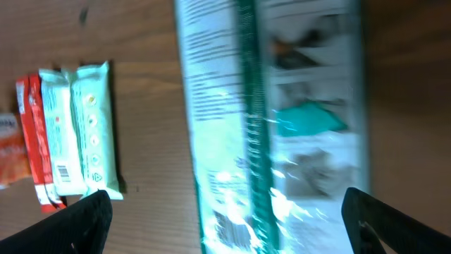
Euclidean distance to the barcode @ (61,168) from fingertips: 21.4 centimetres.
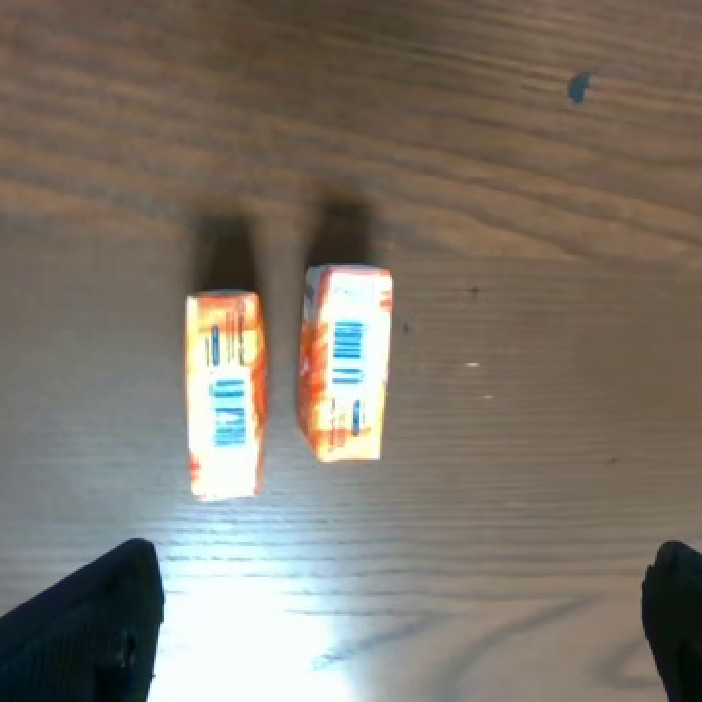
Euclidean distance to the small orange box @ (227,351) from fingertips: 14.7 centimetres.
